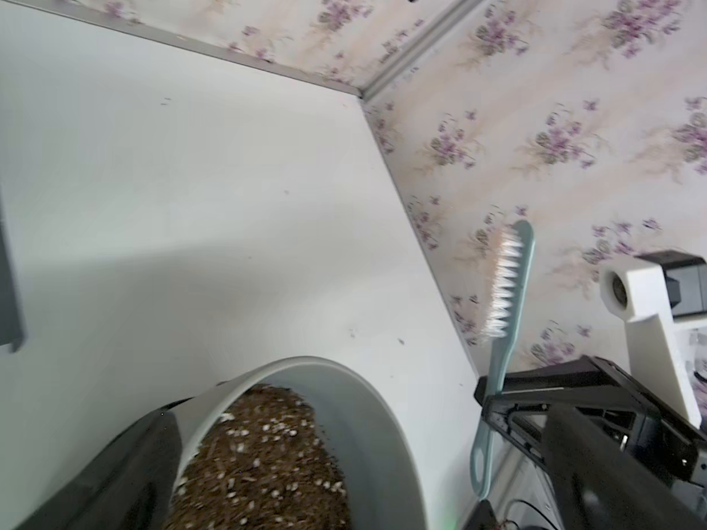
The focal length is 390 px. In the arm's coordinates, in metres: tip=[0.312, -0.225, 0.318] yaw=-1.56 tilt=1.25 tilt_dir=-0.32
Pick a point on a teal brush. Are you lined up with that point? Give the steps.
Teal brush: at (504, 280)
Going straight down, the gripper lands at: (57, 486)
Offset right in the picture ≈ 0.135 m
Offset up in the picture ≈ 0.092 m
Picture right, in the arm's axes = (cos(yaw), sin(yaw)) = (cos(-1.56), sin(-1.56)) = (0.011, -1.000)
Picture up, in the arm's axes = (-sin(yaw), cos(yaw)) = (1.000, 0.011)
Move = offset right * picture right + offset up * picture up = 0.135 * (0.011, -1.000) + 0.092 * (1.000, 0.011) = (0.093, -0.134) m
Goal = tip + move = (0.312, -0.225) + (0.093, -0.134) = (0.405, -0.359) m
Distance to move = sqrt(0.093^2 + (-0.134)^2) = 0.163 m
Lined up (within 0.02 m)? 0.163 >= 0.02, so no
